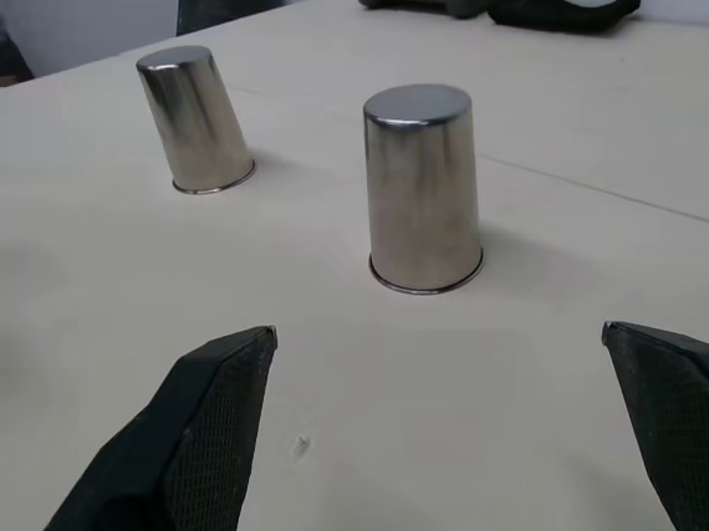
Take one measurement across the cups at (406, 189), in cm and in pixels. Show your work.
Real size ~ 4.8 cm
Edge pixels: (367, 191), (475, 186)
Apparent size = sqrt((475 - 367)**2 + (191 - 186)**2) = 108 px
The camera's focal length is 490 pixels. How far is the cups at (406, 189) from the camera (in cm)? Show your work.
Distance from the camera = focal length * real size / apparent size = 490 * 4.8 / 108 = 21.8 cm
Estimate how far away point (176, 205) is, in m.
0.318
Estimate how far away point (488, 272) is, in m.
0.238
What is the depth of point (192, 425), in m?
0.064
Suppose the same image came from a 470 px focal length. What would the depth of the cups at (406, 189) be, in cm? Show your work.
Distance from the camera = focal length * real size / apparent size = 470 * 4.8 / 108 = 20.9 cm
